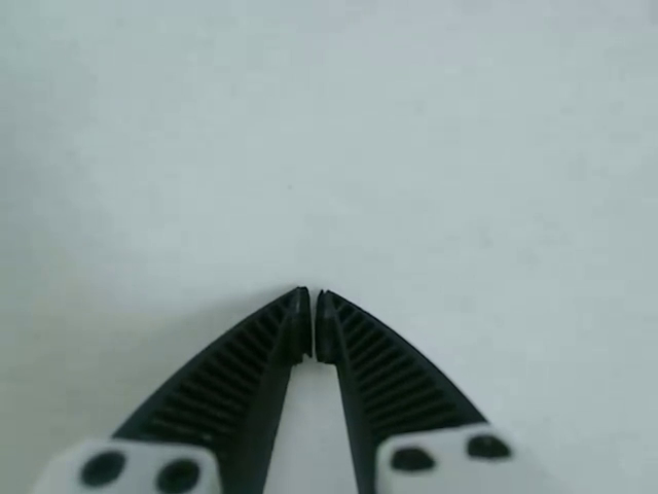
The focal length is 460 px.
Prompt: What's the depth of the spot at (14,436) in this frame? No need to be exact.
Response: Looks like 5 in.

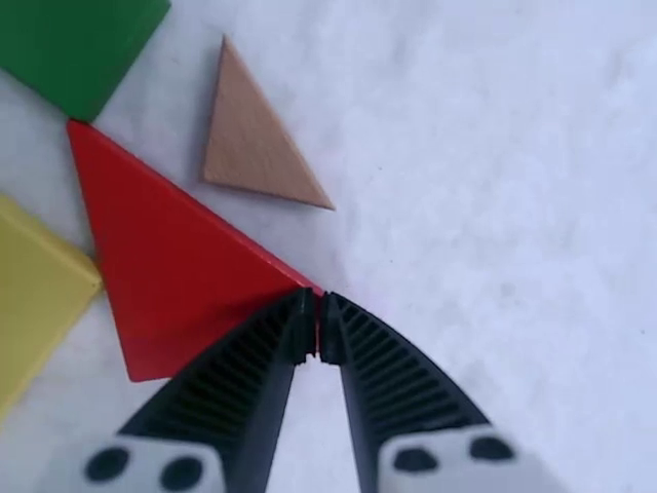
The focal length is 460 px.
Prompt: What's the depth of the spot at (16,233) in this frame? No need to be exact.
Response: Looks like 4 in.

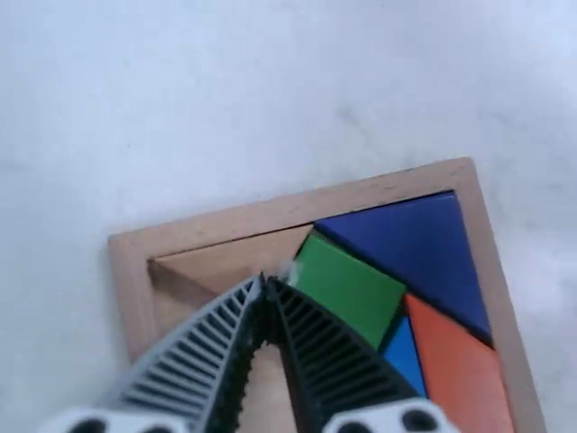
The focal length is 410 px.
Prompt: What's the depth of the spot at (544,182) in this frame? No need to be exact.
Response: Looks like 6 in.

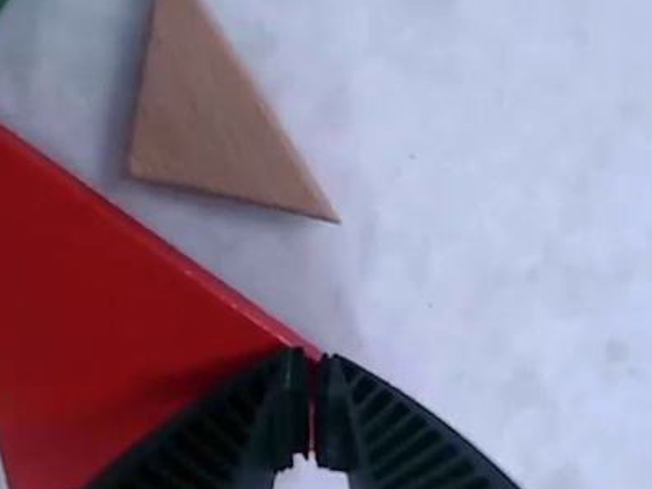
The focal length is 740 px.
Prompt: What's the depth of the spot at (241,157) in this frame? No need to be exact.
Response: Looks like 5 in.

